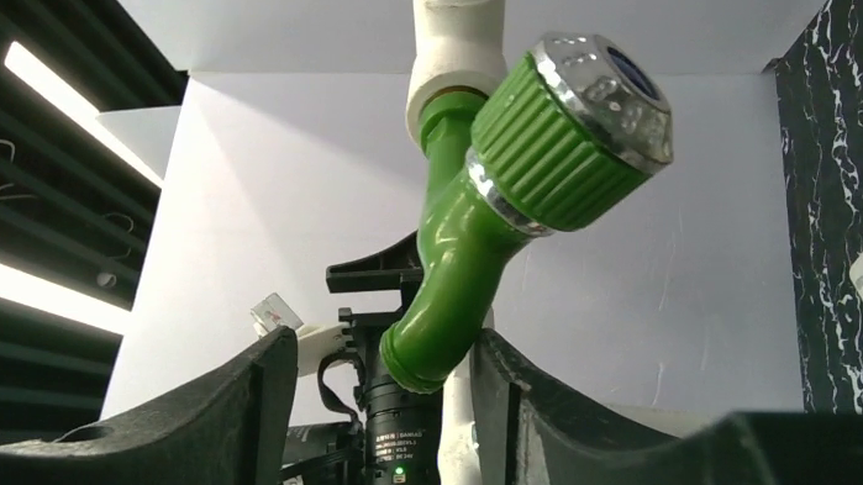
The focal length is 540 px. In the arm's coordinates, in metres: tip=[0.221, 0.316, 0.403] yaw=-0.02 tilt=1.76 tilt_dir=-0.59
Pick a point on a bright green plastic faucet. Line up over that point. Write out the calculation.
Bright green plastic faucet: pixel (541, 153)
Going straight down, the gripper lands: right of the picture
Error right in the picture ≈ -0.019 m
Error up in the picture ≈ -0.052 m
Picture right, in the arm's axes = (cos(yaw), sin(yaw)) = (cos(-0.02), sin(-0.02)) = (1.000, -0.020)
Picture up, in the arm's axes = (-sin(yaw), cos(yaw)) = (0.020, 1.000)
Move = error right × picture right + error up × picture up = -0.019 × (1.000, -0.020) + (-0.052) × (0.020, 1.000) = (-0.020, -0.052) m
Target = tip + move = (0.221, 0.316) + (-0.020, -0.052) = (0.201, 0.264) m
Length of the move = √((-0.020)² + (-0.052)²) = 0.056 m
Lined up to begin with (within 0.02 m)? 0.056 ≥ 0.02, so no
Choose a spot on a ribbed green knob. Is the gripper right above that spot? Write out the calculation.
Ribbed green knob: pixel (571, 132)
Going straight down, the gripper lands: right of the picture
Error right in the picture ≈ -0.022 m
Error up in the picture ≈ -0.057 m
Picture right, in the arm's axes = (cos(yaw), sin(yaw)) = (cos(-0.02), sin(-0.02)) = (1.000, -0.020)
Picture up, in the arm's axes = (-sin(yaw), cos(yaw)) = (0.020, 1.000)
Move = error right × picture right + error up × picture up = -0.022 × (1.000, -0.020) + (-0.057) × (0.020, 1.000) = (-0.023, -0.057) m
Target = tip + move = (0.221, 0.316) + (-0.023, -0.057) = (0.198, 0.259) m
Length of the move = √((-0.023)² + (-0.057)²) = 0.061 m
Lined up (within 0.02 m)? 0.061 ≥ 0.02, so no
